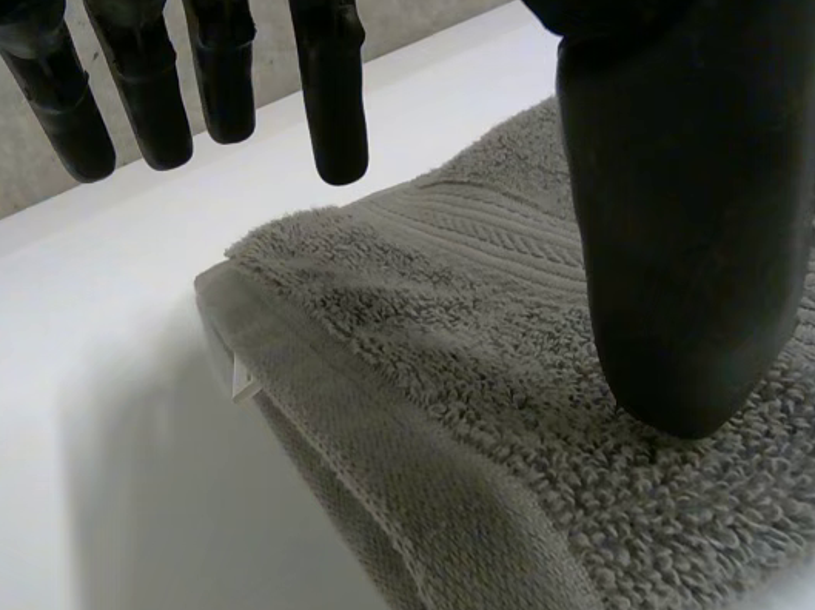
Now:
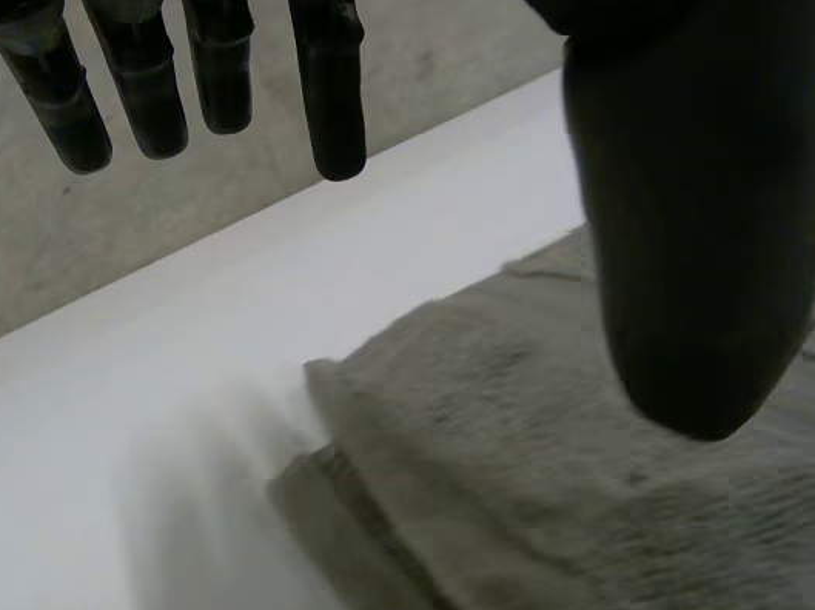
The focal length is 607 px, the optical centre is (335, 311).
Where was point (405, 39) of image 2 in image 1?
out of view
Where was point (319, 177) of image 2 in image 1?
hidden
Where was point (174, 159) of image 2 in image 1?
hidden
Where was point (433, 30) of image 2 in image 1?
out of view
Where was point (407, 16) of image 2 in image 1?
out of view
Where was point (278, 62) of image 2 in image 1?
out of view
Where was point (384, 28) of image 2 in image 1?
out of view
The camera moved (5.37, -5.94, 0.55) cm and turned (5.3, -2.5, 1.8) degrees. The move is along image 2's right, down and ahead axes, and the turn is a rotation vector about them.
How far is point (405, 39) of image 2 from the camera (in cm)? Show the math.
In image 1: out of view, so can't triangulate
Estimated depth ~ 68.5 cm
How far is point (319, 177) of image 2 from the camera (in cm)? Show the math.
In image 1: hidden, so can't triangulate
Estimated depth ~ 67.7 cm
